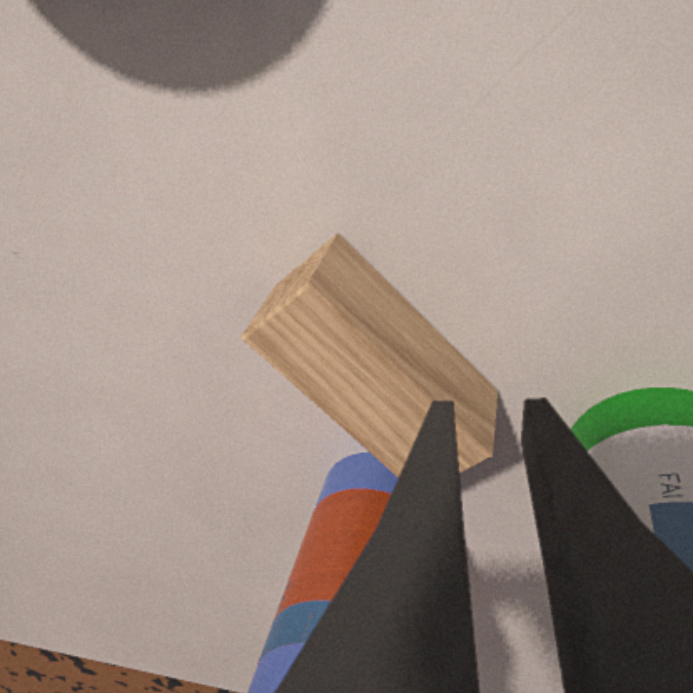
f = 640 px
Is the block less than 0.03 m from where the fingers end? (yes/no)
no
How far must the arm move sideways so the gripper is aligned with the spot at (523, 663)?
right: 0.03 m
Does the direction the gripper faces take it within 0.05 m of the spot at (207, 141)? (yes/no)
no
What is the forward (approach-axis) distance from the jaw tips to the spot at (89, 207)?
0.09 m
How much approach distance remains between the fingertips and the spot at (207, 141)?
0.08 m
